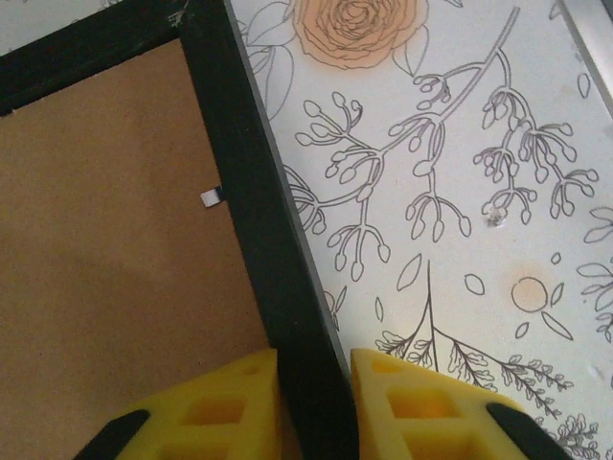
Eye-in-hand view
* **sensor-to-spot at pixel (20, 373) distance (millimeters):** 114
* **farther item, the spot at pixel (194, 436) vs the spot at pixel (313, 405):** spot at pixel (313, 405)
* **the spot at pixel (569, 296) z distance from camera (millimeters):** 95
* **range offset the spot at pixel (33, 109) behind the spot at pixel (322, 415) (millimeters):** 26
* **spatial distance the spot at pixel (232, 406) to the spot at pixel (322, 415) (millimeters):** 33
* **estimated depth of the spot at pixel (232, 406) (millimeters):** 68
